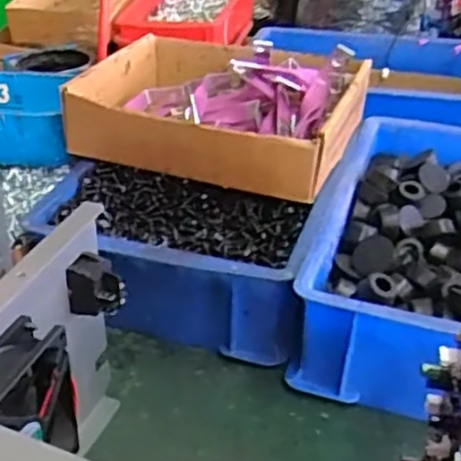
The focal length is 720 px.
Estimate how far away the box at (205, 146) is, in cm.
61.5
